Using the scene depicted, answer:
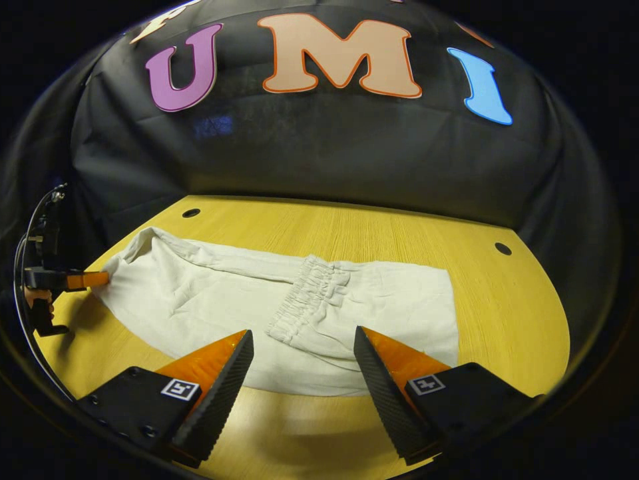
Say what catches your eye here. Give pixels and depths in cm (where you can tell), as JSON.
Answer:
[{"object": "elastic waist", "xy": [306, 293], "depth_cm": 26.1}, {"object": "small square black-and-white marker", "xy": [180, 389], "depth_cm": 5.4}, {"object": "trousers", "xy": [286, 314], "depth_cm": 24.1}, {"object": "yellow wooden counter", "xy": [513, 314]}]

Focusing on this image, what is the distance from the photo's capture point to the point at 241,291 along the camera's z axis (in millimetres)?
310

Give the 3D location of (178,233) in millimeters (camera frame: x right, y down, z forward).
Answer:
(-356, -21, 455)

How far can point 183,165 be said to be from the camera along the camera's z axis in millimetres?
510

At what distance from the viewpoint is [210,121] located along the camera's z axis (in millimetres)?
421

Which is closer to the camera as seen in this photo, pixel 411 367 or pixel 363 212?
pixel 411 367

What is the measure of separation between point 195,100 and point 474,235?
848mm

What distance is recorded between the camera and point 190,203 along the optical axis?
606 mm

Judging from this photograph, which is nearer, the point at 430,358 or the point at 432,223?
the point at 430,358

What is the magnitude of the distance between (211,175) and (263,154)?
18.6 centimetres

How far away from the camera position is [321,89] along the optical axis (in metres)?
0.363

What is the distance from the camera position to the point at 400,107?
0.375 metres

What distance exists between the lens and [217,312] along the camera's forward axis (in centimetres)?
27.3

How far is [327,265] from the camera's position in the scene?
11.83 inches

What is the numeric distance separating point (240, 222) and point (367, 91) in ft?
1.549

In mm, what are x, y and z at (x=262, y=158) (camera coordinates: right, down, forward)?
(-144, -243, 506)

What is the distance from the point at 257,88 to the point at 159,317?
1.839 feet
